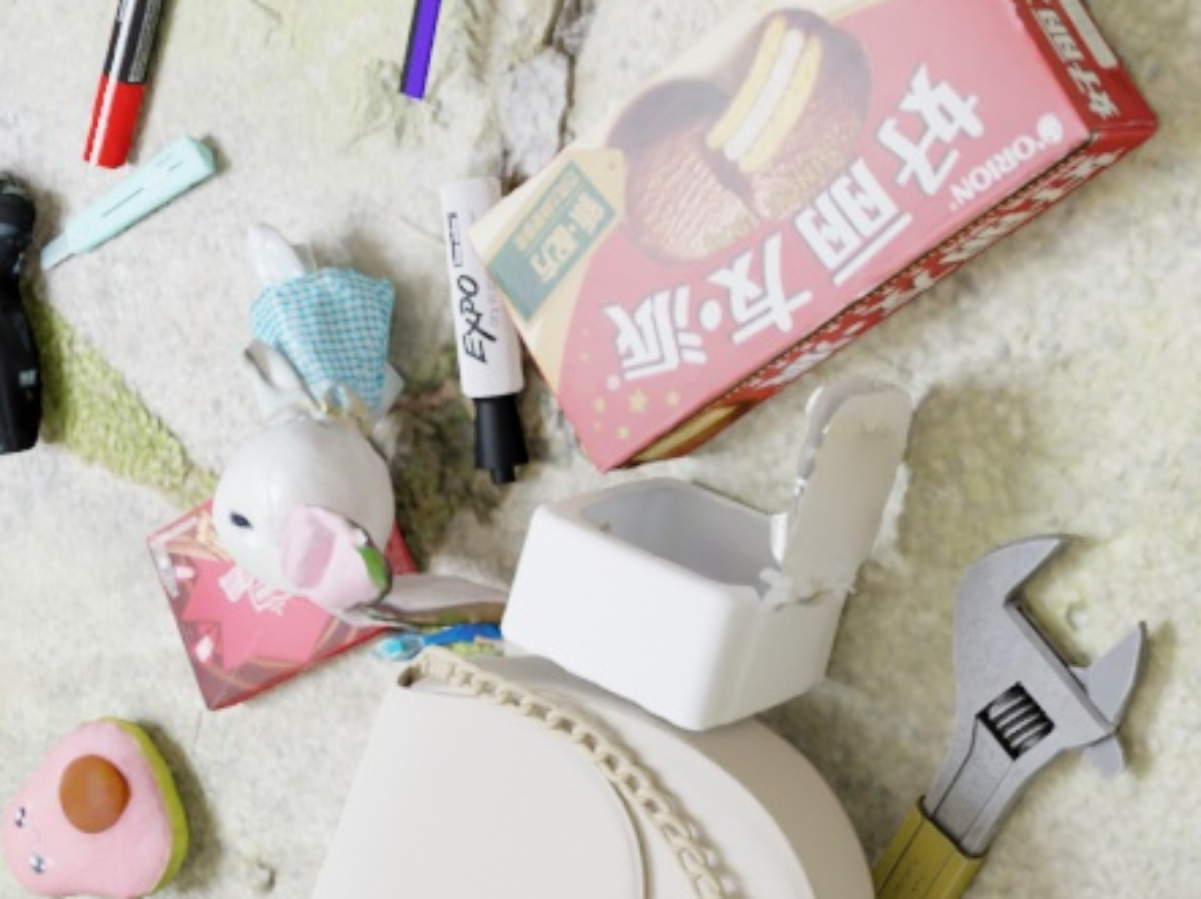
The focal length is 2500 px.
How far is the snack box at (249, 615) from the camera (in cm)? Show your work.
Opposite edges: (206, 502), (295, 677)
Actual size parallel to the image plane ≈ 8.8 cm
Apparent size = √((295 - 206)² + (677 - 502)²) = 196 px
Depth = focal length × actual size / apparent size = 2500 × 8.8 / 196 = 112.2 cm
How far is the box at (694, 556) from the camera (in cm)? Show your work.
Opposite edges: (500, 626), (903, 453)
Actual size parallel to the image plane ≈ 16.0 cm
Apparent size = √((903 - 500)² + (626 - 453)²) = 439 px
Depth = focal length × actual size / apparent size = 2500 × 16.0 / 439 = 91.1 cm
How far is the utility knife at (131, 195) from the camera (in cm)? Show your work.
Opposite edges: (40, 256), (214, 146)
Actual size parallel to the image plane ≈ 9.6 cm
Apparent size = √((214 - 40)² + (256 - 146)²) = 206 px
Depth = focal length × actual size / apparent size = 2500 × 9.6 / 206 = 116.5 cm
